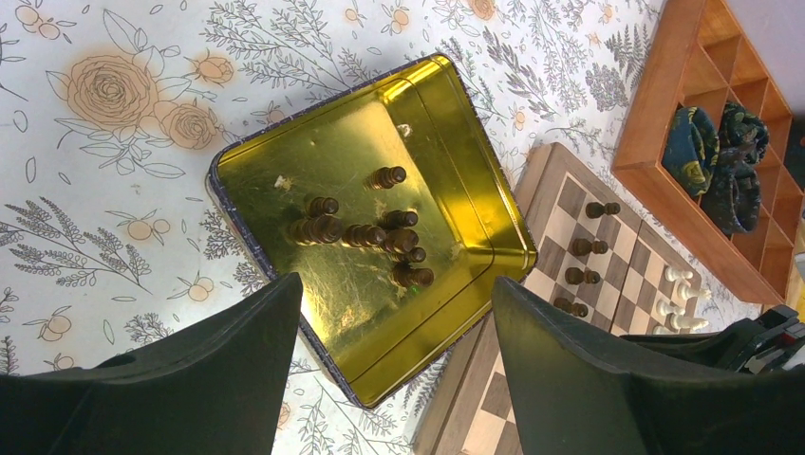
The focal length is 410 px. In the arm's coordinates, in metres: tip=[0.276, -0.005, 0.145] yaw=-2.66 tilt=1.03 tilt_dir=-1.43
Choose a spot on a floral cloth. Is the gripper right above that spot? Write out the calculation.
Floral cloth: at (691, 147)
Going straight down, the gripper lands at: (299, 272)
Error right in the image: about 0.359 m
Error up in the image: about 0.118 m
Image right, in the arm's axes = (cos(yaw), sin(yaw)) = (cos(-2.66), sin(-2.66)) = (-0.886, -0.463)
Image up, in the arm's axes = (-sin(yaw), cos(yaw)) = (0.463, -0.886)
Move = error right * image right + error up * image up = 0.359 * (-0.886, -0.463) + 0.118 * (0.463, -0.886) = (-0.263, -0.271) m
New position = tip + move = (0.276, -0.005) + (-0.263, -0.271) = (0.013, -0.276) m
Length of the move = sqrt((-0.263)^2 + (-0.271)^2) = 0.378 m
Lined up (within 0.02 m)? 0.378 >= 0.02, so no
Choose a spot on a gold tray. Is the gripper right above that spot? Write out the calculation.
Gold tray: at (381, 327)
Going straight down, the gripper lands at: (299, 272)
Error right in the image: about 0.058 m
Error up in the image: about -0.040 m
Image right, in the arm's axes = (cos(yaw), sin(yaw)) = (cos(-2.66), sin(-2.66)) = (-0.886, -0.463)
Image up, in the arm's axes = (-sin(yaw), cos(yaw)) = (0.463, -0.886)
Move = error right * image right + error up * image up = 0.058 * (-0.886, -0.463) + (-0.040) * (0.463, -0.886) = (-0.070, 0.009) m
New position = tip + move = (0.276, -0.005) + (-0.070, 0.009) = (0.206, 0.004) m
Length of the move = sqrt((-0.070)^2 + 0.009^2) = 0.071 m
Lined up (within 0.02 m)? 0.071 >= 0.02, so no
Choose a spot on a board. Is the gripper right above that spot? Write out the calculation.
Board: at (471, 414)
Going straight down, the gripper lands at: (299, 272)
Error right in the image: about 0.128 m
Error up in the image: about -0.109 m
Image right, in the arm's axes = (cos(yaw), sin(yaw)) = (cos(-2.66), sin(-2.66)) = (-0.886, -0.463)
Image up, in the arm's axes = (-sin(yaw), cos(yaw)) = (0.463, -0.886)
Move = error right * image right + error up * image up = 0.128 * (-0.886, -0.463) + (-0.109) * (0.463, -0.886) = (-0.164, 0.037) m
New position = tip + move = (0.276, -0.005) + (-0.164, 0.037) = (0.112, 0.032) m
Length of the move = sqrt((-0.164)^2 + 0.037^2) = 0.168 m
Lined up (within 0.02 m)? 0.168 >= 0.02, so no
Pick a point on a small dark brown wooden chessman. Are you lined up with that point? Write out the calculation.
Small dark brown wooden chessman: at (596, 209)
Going straight down, the gripper lands at: (299, 272)
Error right in the image: about 0.261 m
Error up in the image: about 0.055 m
Image right, in the arm's axes = (cos(yaw), sin(yaw)) = (cos(-2.66), sin(-2.66)) = (-0.886, -0.463)
Image up, in the arm's axes = (-sin(yaw), cos(yaw)) = (0.463, -0.886)
Move = error right * image right + error up * image up = 0.261 * (-0.886, -0.463) + 0.055 * (0.463, -0.886) = (-0.206, -0.170) m
New position = tip + move = (0.276, -0.005) + (-0.206, -0.170) = (0.070, -0.175) m
Length of the move = sqrt((-0.206)^2 + (-0.170)^2) = 0.267 m
Lined up (within 0.02 m)? 0.267 >= 0.02, so no
